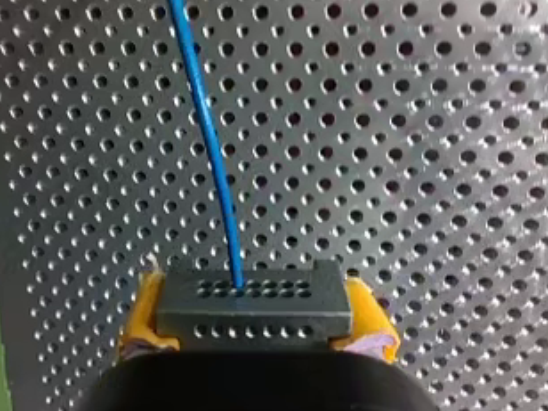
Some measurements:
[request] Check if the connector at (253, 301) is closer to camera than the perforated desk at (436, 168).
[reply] yes
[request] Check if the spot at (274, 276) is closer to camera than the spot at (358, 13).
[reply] yes
